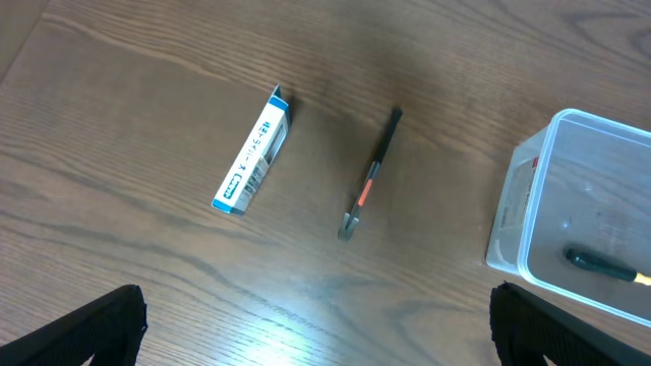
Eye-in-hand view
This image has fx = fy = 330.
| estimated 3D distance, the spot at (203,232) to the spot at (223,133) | 12.9 cm |
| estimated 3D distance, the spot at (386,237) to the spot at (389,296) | 7.0 cm |
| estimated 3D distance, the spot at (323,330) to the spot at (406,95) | 31.8 cm |
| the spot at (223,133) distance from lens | 43.3 cm |
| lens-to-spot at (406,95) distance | 44.5 cm |
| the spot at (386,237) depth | 40.8 cm |
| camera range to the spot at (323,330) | 38.7 cm |
